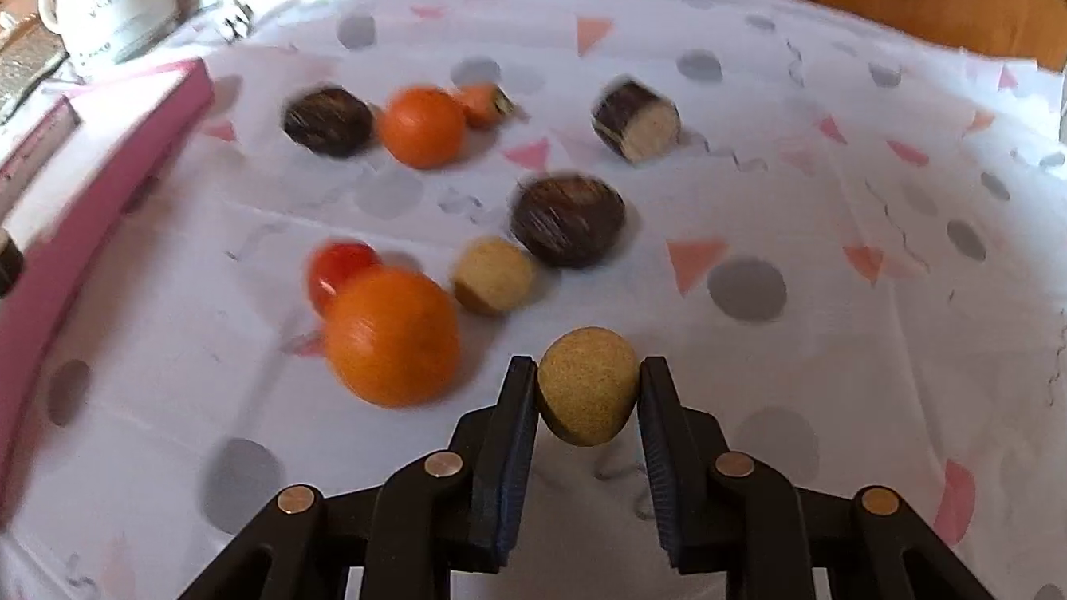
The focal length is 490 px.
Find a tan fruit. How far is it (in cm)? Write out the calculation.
Pixel: (588, 385)
Opposite edges: (587, 327), (587, 447)
Apparent size = 447 − 327 = 120 px
Real size ≈ 2.9 cm
Distance = focal length × real size / apparent size = 490 × 2.9 / 120 = 11.8 cm
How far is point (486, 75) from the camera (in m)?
0.281
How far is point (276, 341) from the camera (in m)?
0.143
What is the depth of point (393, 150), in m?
0.206
